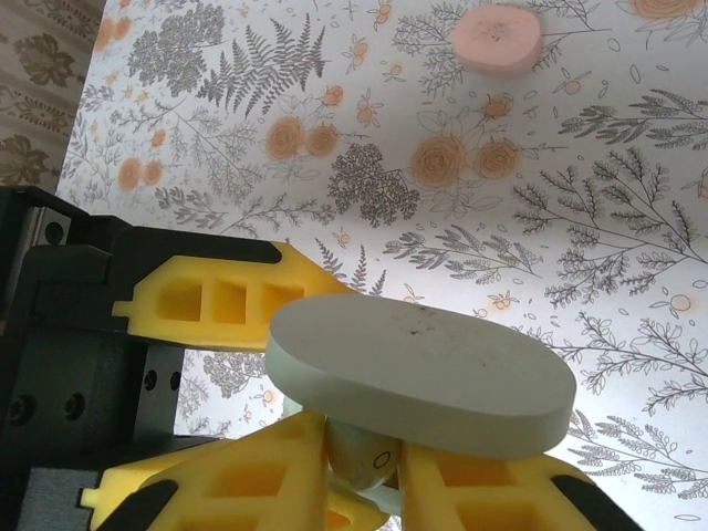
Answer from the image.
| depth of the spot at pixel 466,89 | 31 cm |
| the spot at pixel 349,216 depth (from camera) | 34 cm |
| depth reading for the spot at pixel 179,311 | 11 cm |
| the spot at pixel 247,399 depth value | 36 cm |
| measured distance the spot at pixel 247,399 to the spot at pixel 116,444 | 25 cm |
